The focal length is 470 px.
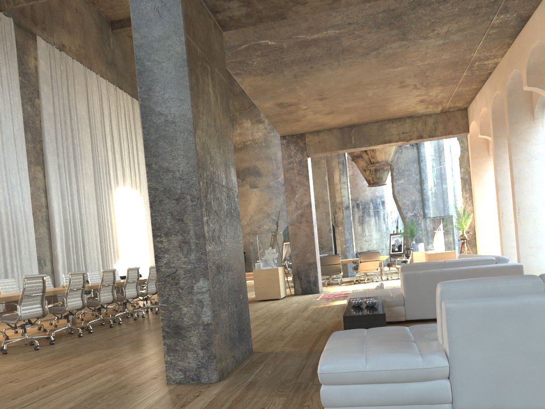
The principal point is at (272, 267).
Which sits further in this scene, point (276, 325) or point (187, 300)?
point (276, 325)

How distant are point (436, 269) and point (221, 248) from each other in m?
2.89

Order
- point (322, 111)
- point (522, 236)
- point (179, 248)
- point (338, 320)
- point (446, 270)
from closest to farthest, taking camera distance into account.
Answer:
1. point (179, 248)
2. point (446, 270)
3. point (338, 320)
4. point (522, 236)
5. point (322, 111)

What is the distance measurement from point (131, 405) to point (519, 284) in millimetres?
2590

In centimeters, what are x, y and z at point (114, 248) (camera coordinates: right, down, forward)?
(-614, -73, 1813)

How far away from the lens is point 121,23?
19.7 meters

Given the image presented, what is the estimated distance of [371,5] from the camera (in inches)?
221

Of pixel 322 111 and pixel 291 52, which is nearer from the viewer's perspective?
pixel 291 52

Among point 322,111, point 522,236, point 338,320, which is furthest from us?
point 322,111

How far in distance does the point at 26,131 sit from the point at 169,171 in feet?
42.3

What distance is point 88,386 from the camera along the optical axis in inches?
156

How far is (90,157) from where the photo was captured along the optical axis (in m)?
17.1

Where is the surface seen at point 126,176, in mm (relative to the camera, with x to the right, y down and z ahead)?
(-6120, -3856, 19665)

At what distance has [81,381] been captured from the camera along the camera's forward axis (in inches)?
165

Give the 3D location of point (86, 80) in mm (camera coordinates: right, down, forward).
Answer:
(-6879, -6916, 17298)

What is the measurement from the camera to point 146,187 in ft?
70.0

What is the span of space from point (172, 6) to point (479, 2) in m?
4.15

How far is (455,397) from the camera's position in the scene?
2.43 meters

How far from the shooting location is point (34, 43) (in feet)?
49.0

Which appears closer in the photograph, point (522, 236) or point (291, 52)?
point (291, 52)

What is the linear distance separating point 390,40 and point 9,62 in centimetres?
1187

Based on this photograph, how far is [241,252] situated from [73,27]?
16606mm

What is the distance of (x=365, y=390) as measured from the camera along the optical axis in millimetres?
2514
